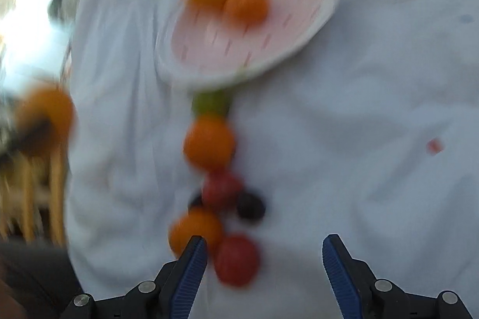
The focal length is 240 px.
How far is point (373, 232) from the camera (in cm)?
13.4
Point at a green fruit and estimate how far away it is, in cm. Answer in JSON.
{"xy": [210, 103], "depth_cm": 18.6}
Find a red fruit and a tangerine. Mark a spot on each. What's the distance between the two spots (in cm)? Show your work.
Red fruit: at (237, 260), depth ~ 15.5 cm
Tangerine: at (209, 142), depth ~ 17.0 cm
Gap across the image ~ 8.5 cm
Depth gap = 17.0 - 15.5 = 1.5 cm
Total distance = sqrt(gap across the image**2 + depth gap**2) = sqrt(8.5**2 + 1.5**2) = 8.6 cm
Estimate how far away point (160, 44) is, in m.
0.218
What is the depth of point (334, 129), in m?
0.159
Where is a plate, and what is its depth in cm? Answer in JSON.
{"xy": [313, 21], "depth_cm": 16.1}
